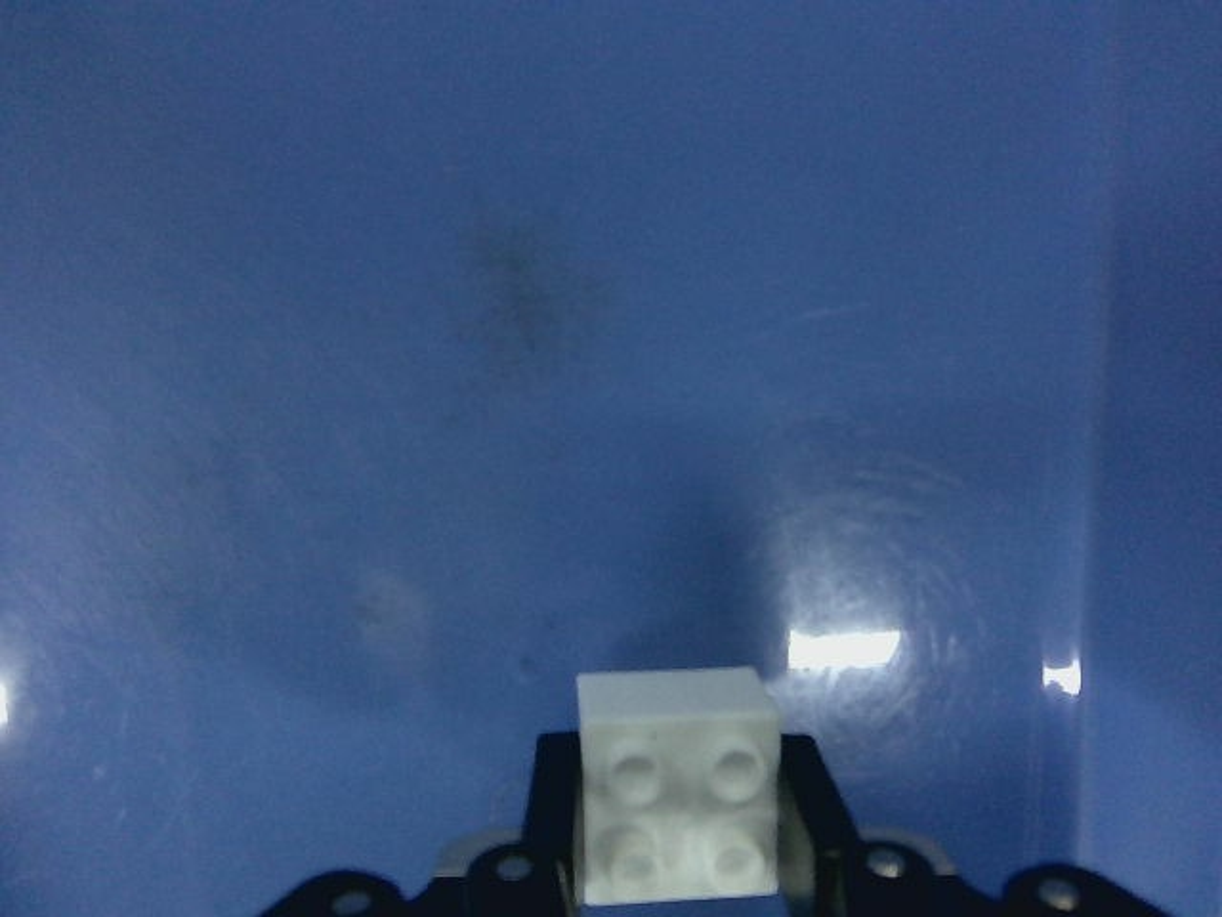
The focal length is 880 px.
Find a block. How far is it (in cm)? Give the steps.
Position in the image: (680, 746)
Edge pixels: (582, 787), (775, 785)
Span in pixels = √((775 - 582)² + (787 - 785)²) = 193 px
Physical span ≈ 3.1 cm
Depth = focal length · physical span / span in pixels = 880 · 3.1 / 193 = 14.1 cm
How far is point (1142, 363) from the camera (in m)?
0.161
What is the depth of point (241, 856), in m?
0.165
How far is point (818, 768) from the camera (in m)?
0.142
